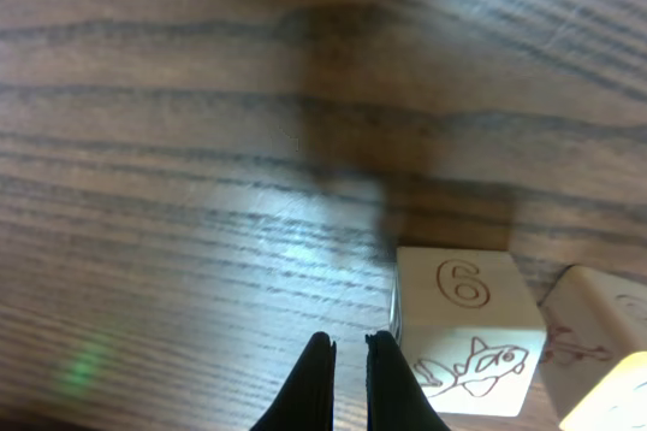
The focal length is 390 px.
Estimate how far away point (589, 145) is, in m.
0.090
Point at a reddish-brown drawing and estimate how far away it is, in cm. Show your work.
Pixel: (466, 291)
Edges: (438, 284), (485, 284)
Size in pixels = 485 − 438 = 47 px
Physical size ≈ 1.2 cm
Distance from the camera = focal length × physical size ÷ size in pixels = 390 × 1.2 ÷ 47 = 10.0 cm
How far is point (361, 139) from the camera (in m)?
0.093
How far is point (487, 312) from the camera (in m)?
0.087
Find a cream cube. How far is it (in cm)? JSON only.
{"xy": [634, 368], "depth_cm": 8.1}
